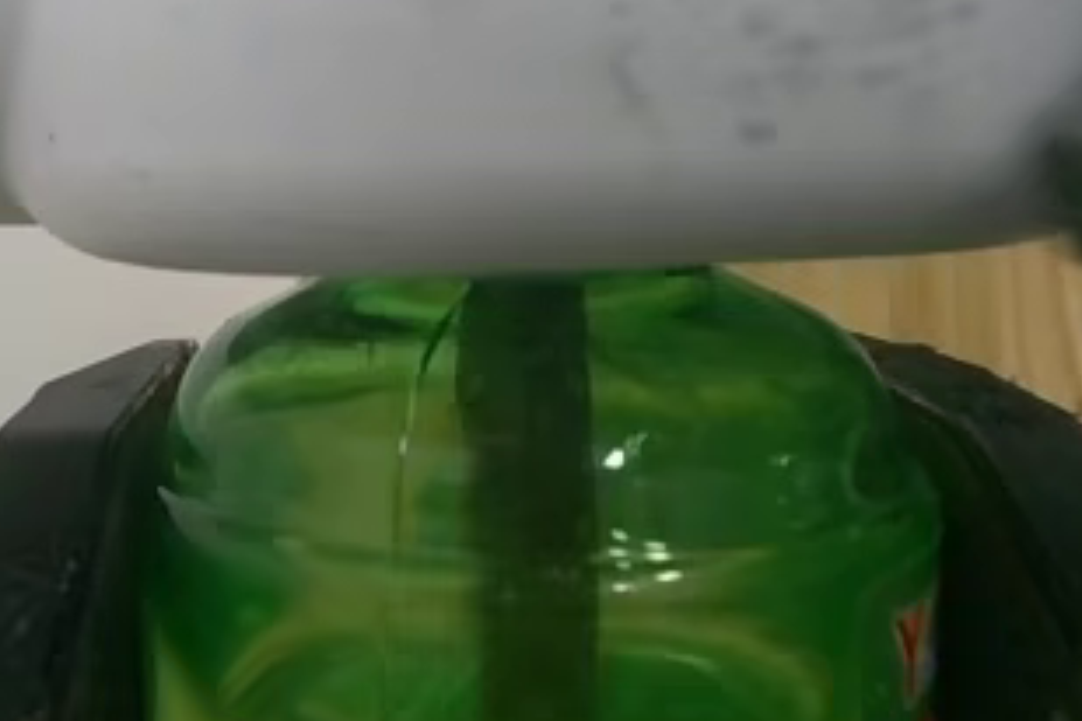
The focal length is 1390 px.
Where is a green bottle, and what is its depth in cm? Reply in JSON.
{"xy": [544, 575], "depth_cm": 6.4}
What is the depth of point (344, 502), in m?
0.07
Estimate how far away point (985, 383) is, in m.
0.08
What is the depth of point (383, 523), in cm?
6.5
